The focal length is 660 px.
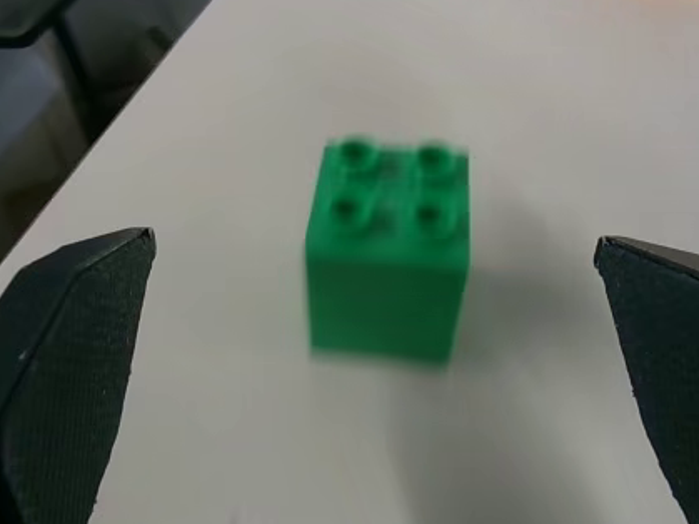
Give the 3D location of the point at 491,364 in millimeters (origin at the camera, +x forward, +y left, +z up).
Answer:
(146, -31, -22)

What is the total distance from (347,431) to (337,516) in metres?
0.017

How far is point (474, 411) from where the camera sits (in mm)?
139

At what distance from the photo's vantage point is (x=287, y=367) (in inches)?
5.75

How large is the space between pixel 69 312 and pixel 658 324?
7.3cm

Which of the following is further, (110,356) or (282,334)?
(282,334)

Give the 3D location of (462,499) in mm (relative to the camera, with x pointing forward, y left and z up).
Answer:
(128, -21, -45)

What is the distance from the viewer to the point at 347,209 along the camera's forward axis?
0.135 meters

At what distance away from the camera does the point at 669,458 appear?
8.4cm

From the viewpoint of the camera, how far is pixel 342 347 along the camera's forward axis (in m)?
0.148

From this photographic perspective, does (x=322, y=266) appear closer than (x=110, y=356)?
No

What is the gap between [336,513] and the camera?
127mm

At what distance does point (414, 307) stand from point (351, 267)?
1.7 centimetres

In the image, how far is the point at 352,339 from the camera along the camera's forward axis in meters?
0.144

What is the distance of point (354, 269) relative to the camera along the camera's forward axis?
128mm

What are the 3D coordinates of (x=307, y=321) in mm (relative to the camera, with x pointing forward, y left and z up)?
(153, 10, -14)

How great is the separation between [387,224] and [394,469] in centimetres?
4.8

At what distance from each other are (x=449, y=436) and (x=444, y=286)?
0.032 metres

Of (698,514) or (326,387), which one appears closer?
(698,514)

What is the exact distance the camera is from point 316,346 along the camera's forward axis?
0.149 m

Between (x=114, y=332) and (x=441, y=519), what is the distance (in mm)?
74
